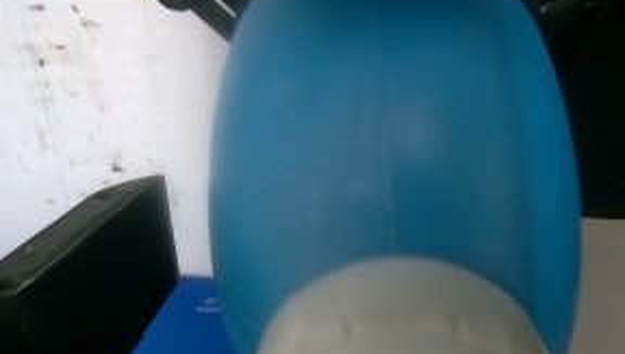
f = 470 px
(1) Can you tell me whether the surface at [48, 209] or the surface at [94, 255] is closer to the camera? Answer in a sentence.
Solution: The surface at [48, 209] and the surface at [94, 255] differ in depth, and the closer of them is the surface at [94, 255].
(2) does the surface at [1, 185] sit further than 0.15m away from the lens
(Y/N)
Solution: Y
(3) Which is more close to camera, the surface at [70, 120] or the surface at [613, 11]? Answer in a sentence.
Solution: For the surface at [70, 120] versus the surface at [613, 11], closer to the camera is the surface at [70, 120].
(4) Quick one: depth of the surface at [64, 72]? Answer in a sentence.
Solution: The distance between the lens and the surface at [64, 72] is 0.301m.
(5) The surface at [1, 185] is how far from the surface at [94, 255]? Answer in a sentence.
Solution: The surface at [94, 255] and the surface at [1, 185] sit about 0.297m from each other.
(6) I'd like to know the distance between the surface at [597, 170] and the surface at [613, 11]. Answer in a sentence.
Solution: A straight line from the surface at [597, 170] to the surface at [613, 11] would be 0.131m long.
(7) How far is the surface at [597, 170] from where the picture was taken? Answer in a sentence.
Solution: From the lens, the surface at [597, 170] is about 0.380m away.
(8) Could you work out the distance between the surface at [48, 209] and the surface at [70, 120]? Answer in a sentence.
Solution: As the crow flies, the surface at [48, 209] to the surface at [70, 120] is 0.069m.
